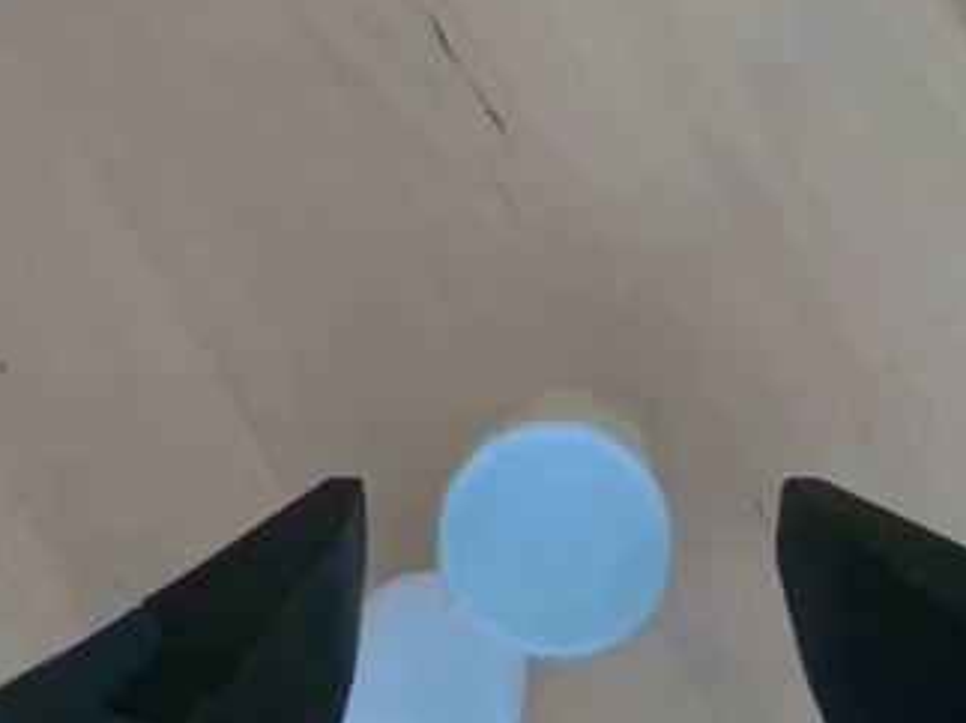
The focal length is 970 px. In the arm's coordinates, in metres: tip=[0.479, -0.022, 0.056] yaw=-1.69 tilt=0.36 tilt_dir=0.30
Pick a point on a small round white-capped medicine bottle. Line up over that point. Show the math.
Small round white-capped medicine bottle: at (557, 542)
Going straight down, the gripper lands at: (585, 520)
Gap right in the image ≈ -0.003 m
Gap up in the image ≈ -0.002 m
Image right, in the arm's axes = (cos(yaw), sin(yaw)) = (cos(-1.69), sin(-1.69)) = (-0.119, -0.993)
Image up, in the arm's axes = (-sin(yaw), cos(yaw)) = (0.993, -0.119)
Move = gap right × image right + gap up × image up = -0.003 × (-0.119, -0.993) + (-0.002) × (0.993, -0.119) = (-0.002, 0.003) m
New position = tip + move = (0.479, -0.022) + (-0.002, 0.003) = (0.477, -0.019) m
Distance to move = √((-0.002)² + 0.003²) = 0.004 m
Already lined up (within 0.02 m)? 0.004 < 0.02, so yes
